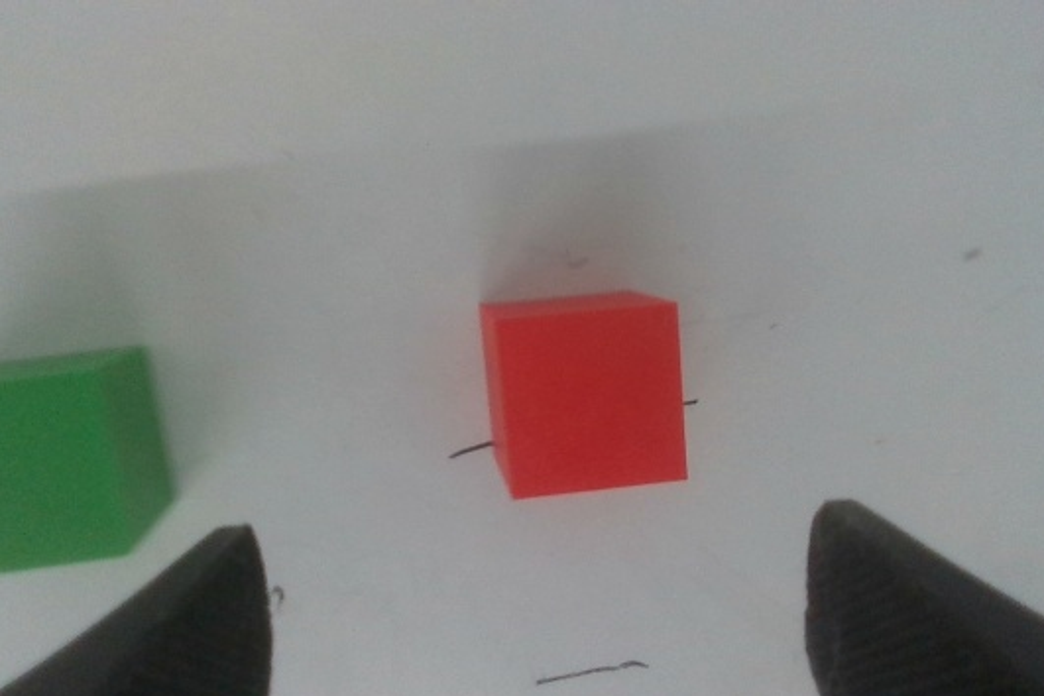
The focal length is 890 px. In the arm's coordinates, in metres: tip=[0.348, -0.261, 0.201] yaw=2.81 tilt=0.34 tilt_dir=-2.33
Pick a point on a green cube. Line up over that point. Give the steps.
Green cube: at (26, 459)
Spot straight below the gripper: (465, 415)
Gap right in the image ≈ -0.109 m
Gap up in the image ≈ 0.001 m
Image right, in the arm's axes = (cos(yaw), sin(yaw)) = (cos(2.81), sin(2.81)) = (-0.946, 0.326)
Image up, in the arm's axes = (-sin(yaw), cos(yaw)) = (-0.326, -0.946)
Move = gap right · image right + gap up · image up = -0.109 · (-0.946, 0.326) + 0.001 · (-0.326, -0.946) = (0.103, -0.036) m
New position = tip + move = (0.348, -0.261) + (0.103, -0.036) = (0.451, -0.297) m
Distance to move = √(0.103² + (-0.036)²) = 0.109 m
Already lined up (within 0.02 m)? 0.109 ≥ 0.02, so no
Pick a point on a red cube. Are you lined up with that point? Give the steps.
Red cube: at (582, 394)
Spot straight below the gripper: (465, 415)
Gap right in the image ≈ 0.023 m
Gap up in the image ≈ 0.012 m
Image right, in the arm's axes = (cos(yaw), sin(yaw)) = (cos(2.81), sin(2.81)) = (-0.946, 0.326)
Image up, in the arm's axes = (-sin(yaw), cos(yaw)) = (-0.326, -0.946)
Move = gap right · image right + gap up · image up = 0.023 · (-0.946, 0.326) + 0.012 · (-0.326, -0.946) = (-0.026, -0.004) m
New position = tip + move = (0.348, -0.261) + (-0.026, -0.004) = (0.322, -0.265) m
Distance to move = √((-0.026)² + (-0.004)²) = 0.026 m
Lined up (within 0.02 m)? 0.026 ≥ 0.02, so no
